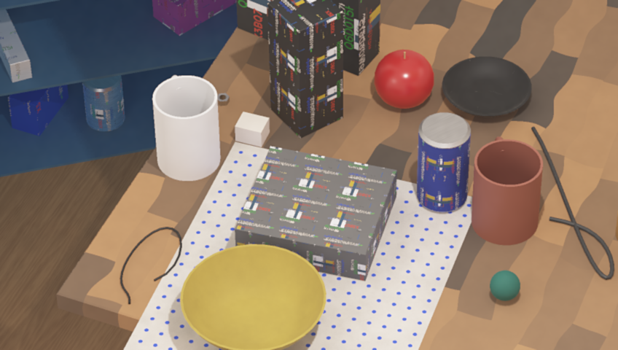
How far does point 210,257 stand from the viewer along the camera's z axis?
286.8 centimetres

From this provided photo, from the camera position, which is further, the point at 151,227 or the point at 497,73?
the point at 497,73

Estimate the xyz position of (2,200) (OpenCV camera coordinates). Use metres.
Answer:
(-0.572, 0.048, 4.314)

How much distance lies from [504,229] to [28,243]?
4.973 feet

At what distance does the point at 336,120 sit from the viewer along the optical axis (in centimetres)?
311.2

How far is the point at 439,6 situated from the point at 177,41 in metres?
1.124

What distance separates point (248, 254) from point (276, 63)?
302mm

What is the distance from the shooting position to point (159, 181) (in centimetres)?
303.4

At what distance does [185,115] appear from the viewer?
306.1 centimetres

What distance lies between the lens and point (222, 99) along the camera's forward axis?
10.327 ft

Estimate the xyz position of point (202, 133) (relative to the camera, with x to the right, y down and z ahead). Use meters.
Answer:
(-0.138, -0.054, 2.983)

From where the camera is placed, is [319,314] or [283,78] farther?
[283,78]

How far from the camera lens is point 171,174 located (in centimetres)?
303.4

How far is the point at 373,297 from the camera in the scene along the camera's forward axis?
2881 millimetres

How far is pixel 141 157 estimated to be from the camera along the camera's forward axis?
4.394 meters

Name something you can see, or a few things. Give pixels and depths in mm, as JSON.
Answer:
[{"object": "nut", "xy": [223, 97], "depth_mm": 3145}, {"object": "can", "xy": [443, 162], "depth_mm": 2919}]

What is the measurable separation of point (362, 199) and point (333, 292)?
130mm
